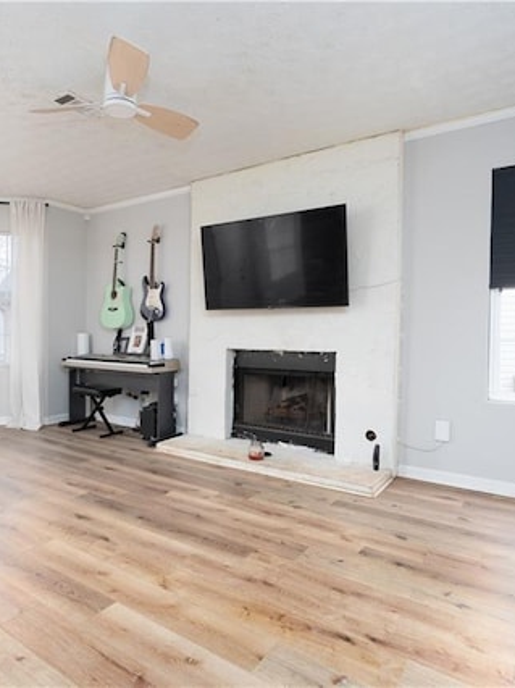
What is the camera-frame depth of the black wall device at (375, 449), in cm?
347.5
